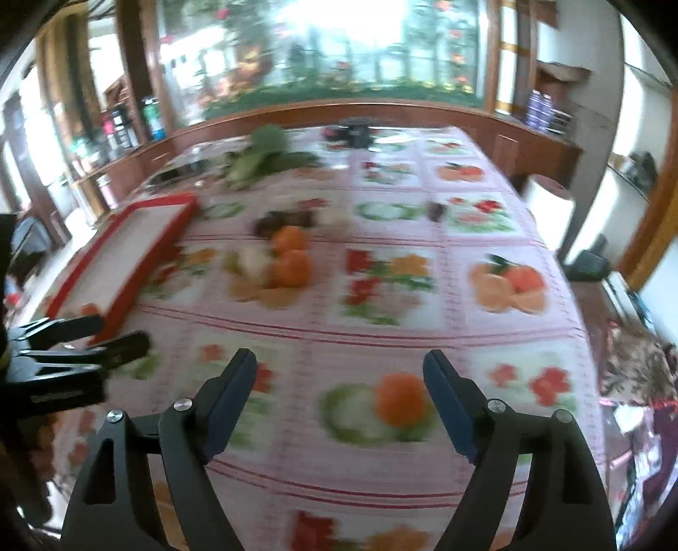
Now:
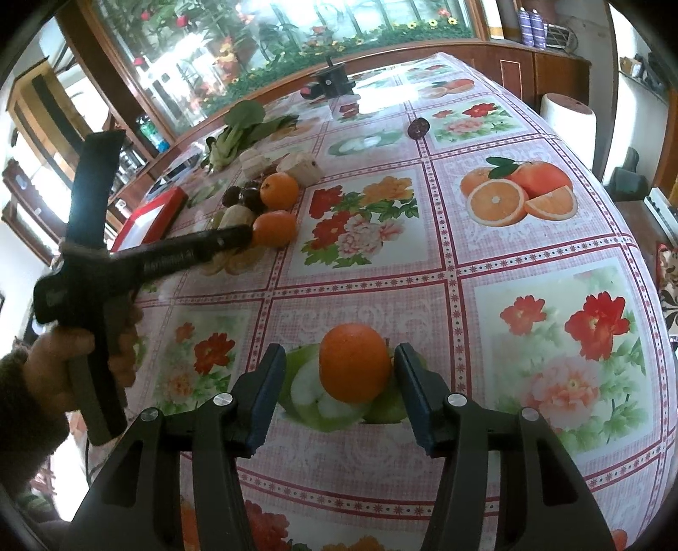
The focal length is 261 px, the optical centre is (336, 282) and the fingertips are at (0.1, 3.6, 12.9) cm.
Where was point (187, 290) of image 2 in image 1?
[211, 310]
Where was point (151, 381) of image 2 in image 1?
[168, 393]
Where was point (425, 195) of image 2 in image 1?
[440, 276]
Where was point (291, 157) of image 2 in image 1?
[326, 211]
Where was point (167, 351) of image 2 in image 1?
[189, 368]
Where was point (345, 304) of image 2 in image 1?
[380, 354]
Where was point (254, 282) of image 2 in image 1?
[291, 321]
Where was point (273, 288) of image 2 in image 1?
[313, 331]
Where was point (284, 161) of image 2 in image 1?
[320, 213]
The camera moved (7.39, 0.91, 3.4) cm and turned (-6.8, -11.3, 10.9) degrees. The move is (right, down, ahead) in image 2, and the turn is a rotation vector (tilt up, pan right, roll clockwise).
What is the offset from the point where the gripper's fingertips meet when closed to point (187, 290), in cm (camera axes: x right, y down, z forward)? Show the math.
In image 1: (211, 310)
Lens distortion: too large to triangulate
Estimated depth ≈ 22.4 cm
Right of the camera ≈ -14.5 cm
Down from the camera ≈ 0.7 cm
From the fingertips = (right, down, depth) - fingertips = (-14.5, 0.7, 22.4) - (0.1, 3.6, 12.9) = (-14.6, -2.9, 9.5) cm
Would closing now pinch that exact spot? no
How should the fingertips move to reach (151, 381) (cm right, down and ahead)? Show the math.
In image 1: (168, 393)
Lens distortion: too large to triangulate
Estimated depth ≈ 17.7 cm
Right of the camera ≈ -16.6 cm
Down from the camera ≈ 8.8 cm
From the fingertips = (right, down, depth) - fingertips = (-16.6, 8.8, 17.7) - (0.1, 3.6, 12.9) = (-16.7, 5.2, 4.8) cm
Would closing now pinch that exact spot? no
